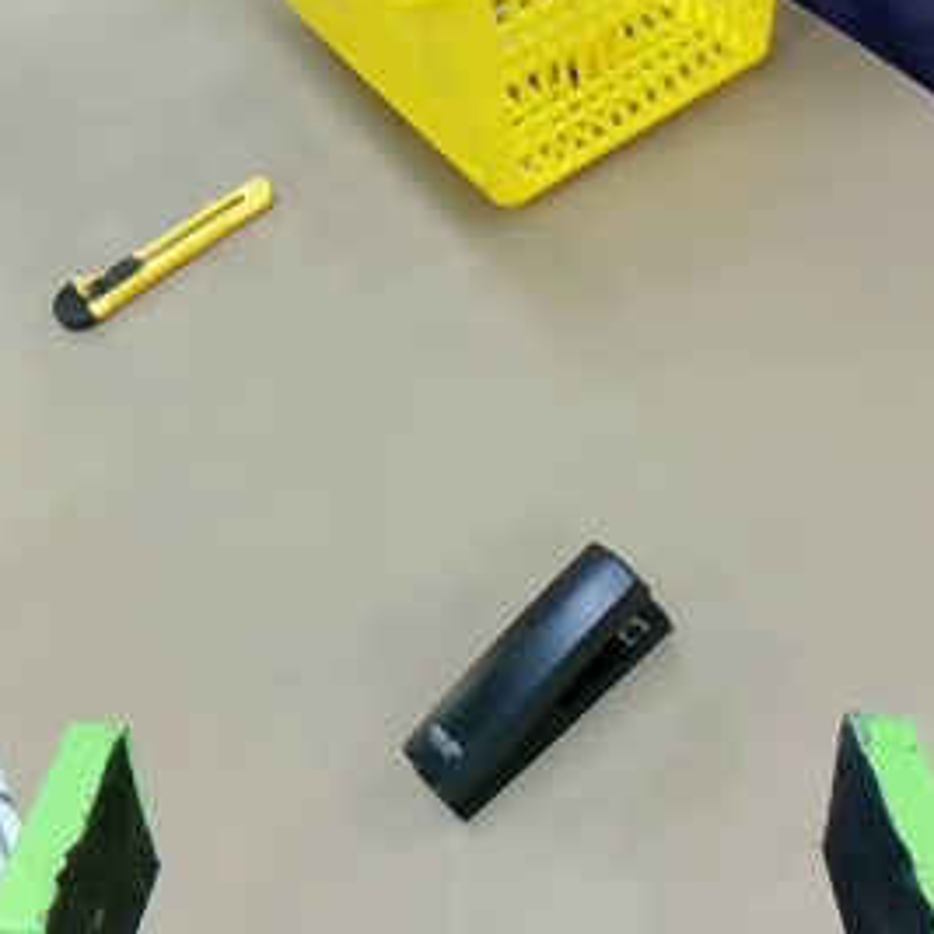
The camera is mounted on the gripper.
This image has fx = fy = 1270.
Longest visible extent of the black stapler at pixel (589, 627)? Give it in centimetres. About 11.4 cm
